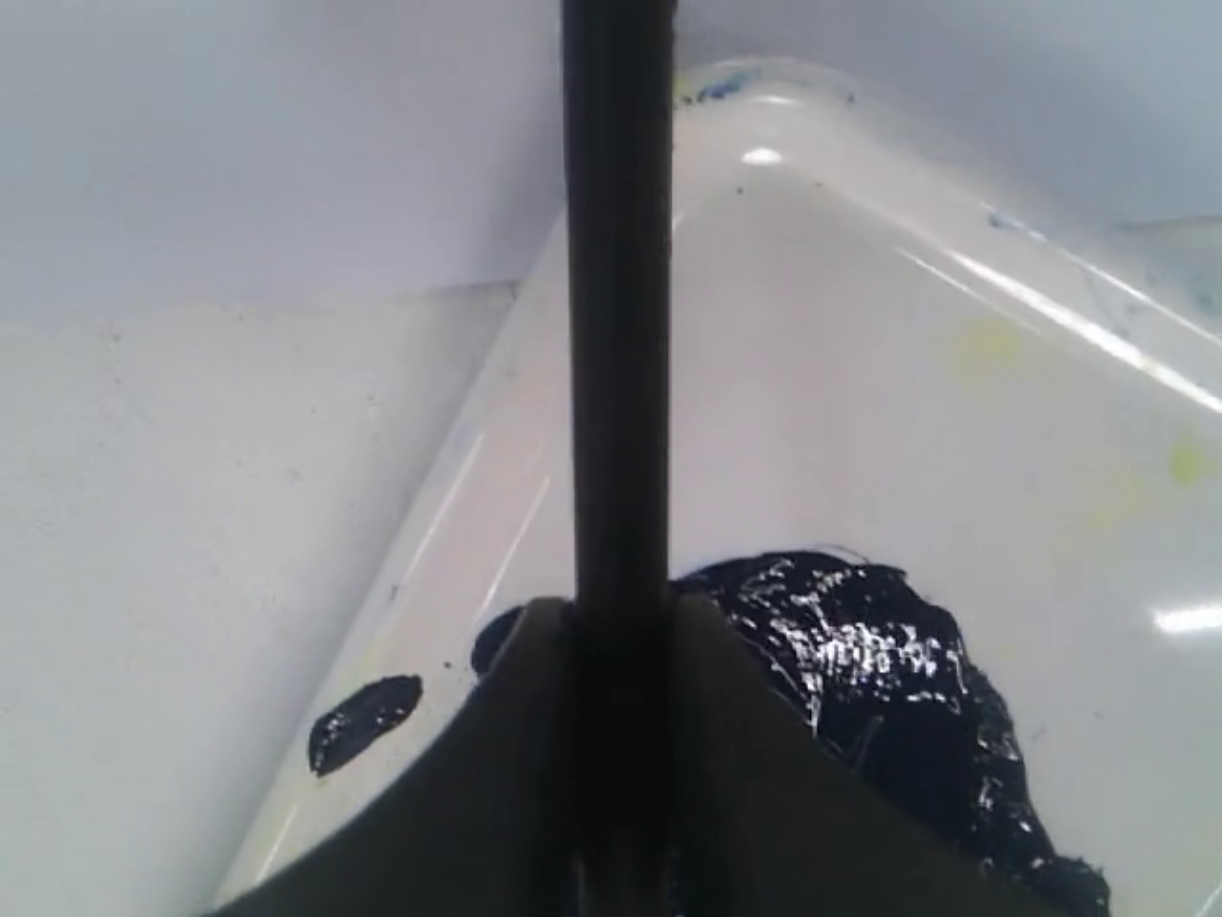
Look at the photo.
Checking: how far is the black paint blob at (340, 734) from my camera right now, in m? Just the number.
0.183
